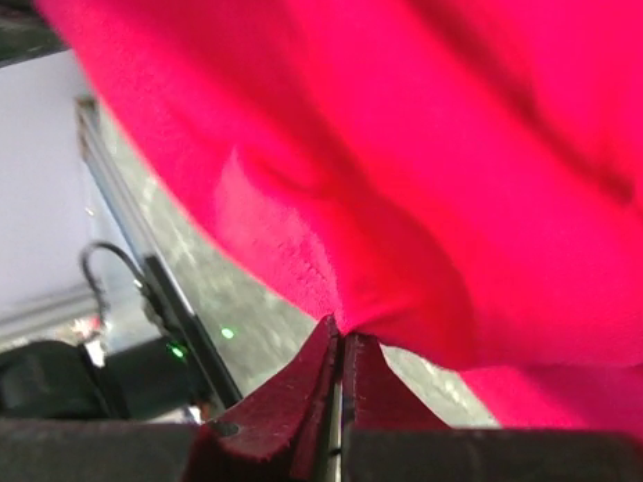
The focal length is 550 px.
### So how far is the point at (578, 36) from the point at (421, 396) in metres?
I'd say 0.140 meters.

### How far is the point at (578, 36) from where the picture was taken in metres?
Somewhere near 0.111 meters.

### What's the distance from my viewpoint to the point at (556, 315) in metres?
0.126 meters from the camera.

### Report the depth value at the point at (104, 112). Give it in metres.
Depth: 0.494 meters.

### How far would I have to move to get from the point at (111, 183) to the point at (104, 112) in a straight line in metres?
0.072 meters or so.

### What's the distance to the point at (365, 266) from the camera position in metres?
I'd say 0.139 meters.

### What depth would a depth sensor at the camera report for the point at (111, 183) in metres?
Depth: 0.536 meters.

